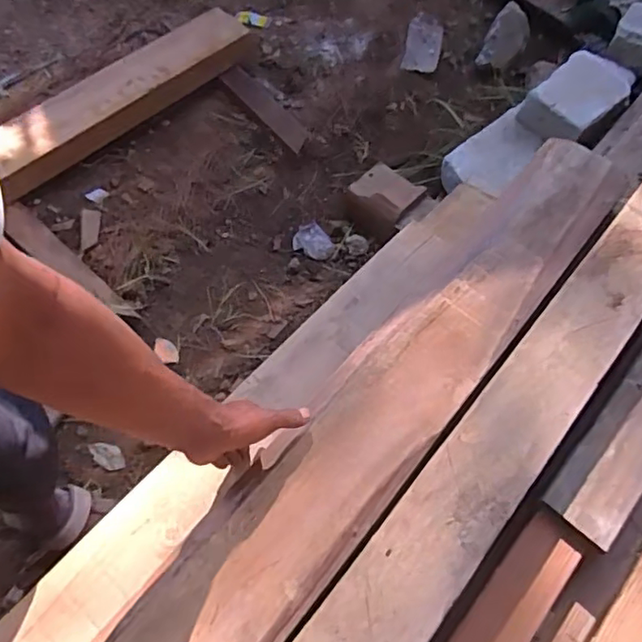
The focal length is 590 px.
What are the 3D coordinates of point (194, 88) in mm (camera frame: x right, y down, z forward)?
(-306, -563, 1418)

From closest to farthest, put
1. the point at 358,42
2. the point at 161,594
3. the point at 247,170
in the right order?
the point at 161,594
the point at 247,170
the point at 358,42

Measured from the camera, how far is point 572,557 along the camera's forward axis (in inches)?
26.79

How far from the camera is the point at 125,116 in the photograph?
140.3 centimetres

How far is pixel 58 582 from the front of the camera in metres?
0.68

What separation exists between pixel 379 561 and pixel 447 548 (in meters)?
0.07

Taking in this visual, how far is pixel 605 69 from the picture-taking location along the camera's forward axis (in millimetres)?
1244

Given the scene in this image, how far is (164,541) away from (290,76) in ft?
4.05

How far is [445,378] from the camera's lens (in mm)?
708

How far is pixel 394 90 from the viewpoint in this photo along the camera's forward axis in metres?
1.55

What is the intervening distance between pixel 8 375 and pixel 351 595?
375 mm

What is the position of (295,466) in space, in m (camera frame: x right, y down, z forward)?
(-0.028, 0.161, 0.661)

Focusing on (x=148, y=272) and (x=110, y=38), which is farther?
(x=110, y=38)

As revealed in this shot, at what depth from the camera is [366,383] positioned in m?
0.71

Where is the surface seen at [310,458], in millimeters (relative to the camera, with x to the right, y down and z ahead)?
(-11, 153, 664)

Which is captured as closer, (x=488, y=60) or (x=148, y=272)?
(x=148, y=272)

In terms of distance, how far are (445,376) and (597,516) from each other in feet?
0.79

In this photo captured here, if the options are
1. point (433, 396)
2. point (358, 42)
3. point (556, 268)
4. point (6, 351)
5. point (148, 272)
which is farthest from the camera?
point (358, 42)

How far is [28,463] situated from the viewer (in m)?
0.66

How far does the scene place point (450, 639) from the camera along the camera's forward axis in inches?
25.86

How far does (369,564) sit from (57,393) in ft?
1.12

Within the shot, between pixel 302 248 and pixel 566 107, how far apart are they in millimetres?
649
